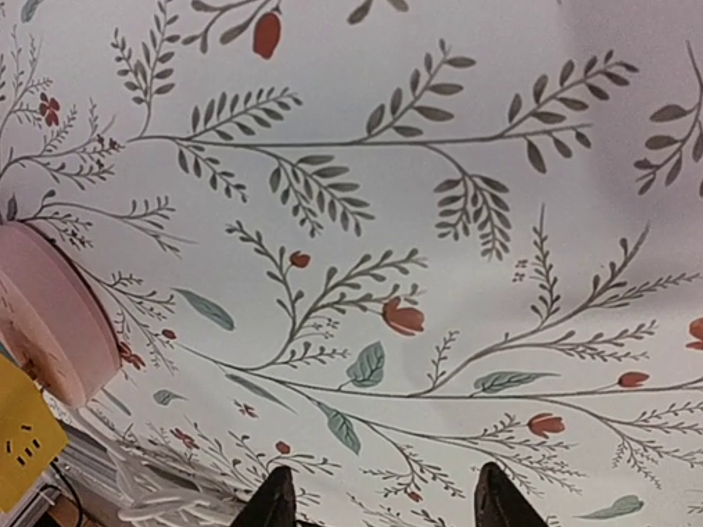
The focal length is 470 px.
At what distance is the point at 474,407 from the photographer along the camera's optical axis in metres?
0.136

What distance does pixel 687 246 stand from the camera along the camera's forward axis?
0.084 m

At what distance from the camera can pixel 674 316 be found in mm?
94

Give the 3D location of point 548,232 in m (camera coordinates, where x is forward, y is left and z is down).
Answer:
(0.097, -0.043, -0.007)

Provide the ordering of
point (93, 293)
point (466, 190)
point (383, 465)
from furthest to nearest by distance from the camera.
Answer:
point (93, 293)
point (383, 465)
point (466, 190)

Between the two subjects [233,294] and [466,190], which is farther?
[233,294]

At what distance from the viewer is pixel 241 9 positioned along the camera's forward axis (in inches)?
3.77

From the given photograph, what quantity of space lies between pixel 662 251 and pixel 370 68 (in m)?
0.075

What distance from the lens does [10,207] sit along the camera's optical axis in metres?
0.194

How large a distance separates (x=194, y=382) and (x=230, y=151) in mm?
119

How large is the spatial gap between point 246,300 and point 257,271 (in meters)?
0.015

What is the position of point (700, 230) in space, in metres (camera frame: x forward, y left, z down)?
(0.081, -0.074, -0.006)

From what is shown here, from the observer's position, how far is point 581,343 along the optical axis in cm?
10.9

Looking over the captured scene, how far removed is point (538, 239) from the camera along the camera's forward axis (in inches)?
3.90

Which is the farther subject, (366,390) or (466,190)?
(366,390)

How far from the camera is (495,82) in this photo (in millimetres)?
84

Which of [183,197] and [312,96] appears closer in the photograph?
[312,96]

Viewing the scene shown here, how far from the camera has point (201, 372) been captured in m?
0.191

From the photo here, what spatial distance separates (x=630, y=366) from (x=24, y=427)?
9.69 inches

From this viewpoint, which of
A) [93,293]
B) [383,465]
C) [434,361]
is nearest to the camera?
[434,361]

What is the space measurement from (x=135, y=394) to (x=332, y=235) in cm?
18.5

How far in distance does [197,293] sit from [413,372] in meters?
0.078

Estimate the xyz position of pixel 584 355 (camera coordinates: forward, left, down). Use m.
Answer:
(0.111, -0.060, 0.024)
